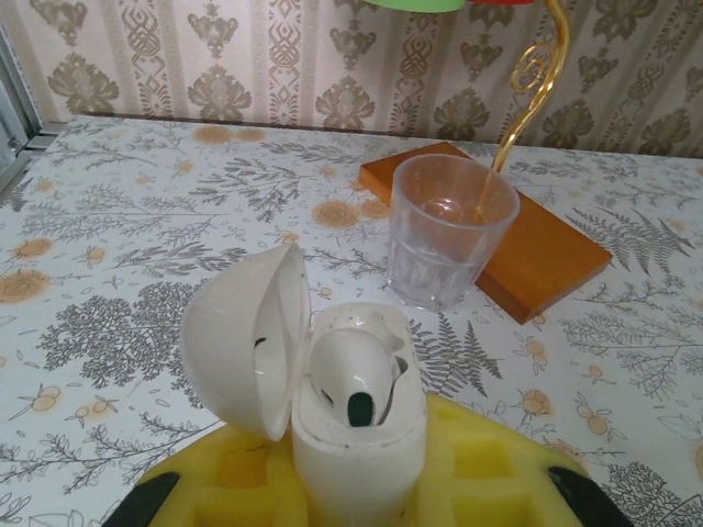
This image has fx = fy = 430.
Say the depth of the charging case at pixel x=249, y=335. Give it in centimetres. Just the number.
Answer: 5.6
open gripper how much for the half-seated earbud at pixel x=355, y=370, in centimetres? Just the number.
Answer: 1.4
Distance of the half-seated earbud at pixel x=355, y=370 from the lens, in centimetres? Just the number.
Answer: 6.6
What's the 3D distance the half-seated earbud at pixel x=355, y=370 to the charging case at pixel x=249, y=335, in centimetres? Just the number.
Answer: 1.8
